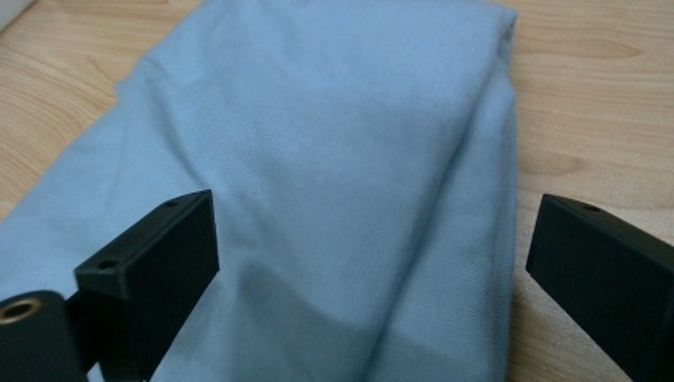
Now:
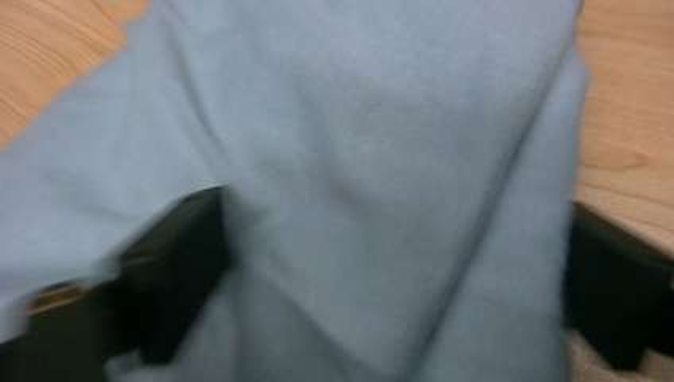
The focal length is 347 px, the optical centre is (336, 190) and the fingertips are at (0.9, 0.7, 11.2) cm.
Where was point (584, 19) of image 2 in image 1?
[522, 39]
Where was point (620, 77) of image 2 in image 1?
[557, 88]
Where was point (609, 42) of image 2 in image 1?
[547, 57]
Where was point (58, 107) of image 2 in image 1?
[62, 163]
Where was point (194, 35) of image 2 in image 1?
[176, 89]
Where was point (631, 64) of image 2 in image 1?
[567, 76]
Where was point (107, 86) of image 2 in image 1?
[102, 140]
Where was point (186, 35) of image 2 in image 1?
[170, 90]
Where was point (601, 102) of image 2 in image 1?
[541, 113]
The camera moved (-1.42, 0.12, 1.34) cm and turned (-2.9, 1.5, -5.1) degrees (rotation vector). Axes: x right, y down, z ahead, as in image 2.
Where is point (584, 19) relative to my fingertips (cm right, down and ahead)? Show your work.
Same point in image 1: (522, 39)
Lens distortion: small
Corrected for the turn = (522, 39) rotated by (2.9, -1.5, 5.1) degrees = (528, 37)
Parallax in x = 528 - 584 = -56 px
Pixels from centre = 528 - 336 = 192 px
Depth = (focal length · move right - pixels from centre · move ahead) / parallax = (347 · (-1.42) - 192 · 1.34) / (-56) = (-492.74 - 257.28) / (-56) = -750.02 / (-56) = 13.4 cm
Right of the camera ≈ 9.7 cm
Down from the camera ≈ -6.7 cm
Offset = (right, down, depth) - fingertips = (9.7, -6.7, 13.4) - (0.9, 0.7, 11.2) = (8.8, -7.4, 2.2) cm
Would closing now pinch that exact spot? no
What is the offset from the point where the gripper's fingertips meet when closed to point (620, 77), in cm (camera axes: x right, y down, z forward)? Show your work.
Same point in image 1: (557, 88)
Lens distortion: small
Corrected for the turn = (557, 88) rotated by (2.9, -1.5, 5.1) degrees = (556, 90)
Parallax in x = 556 - 620 = -64 px
Pixels from centre = 556 - 336 = 220 px
Depth = (focal length · move right - pixels from centre · move ahead) / parallax = (347 · (-1.42) - 220 · 1.34) / (-64) = (-492.74 - 294.8) / (-64) = -787.54 / (-64) = 12.3 cm
Right of the camera ≈ 10.2 cm
Down from the camera ≈ -4.1 cm
Offset = (right, down, depth) - fingertips = (10.2, -4.1, 12.3) - (0.9, 0.7, 11.2) = (9.3, -4.8, 1.1) cm
Would closing now pinch that exact spot? no
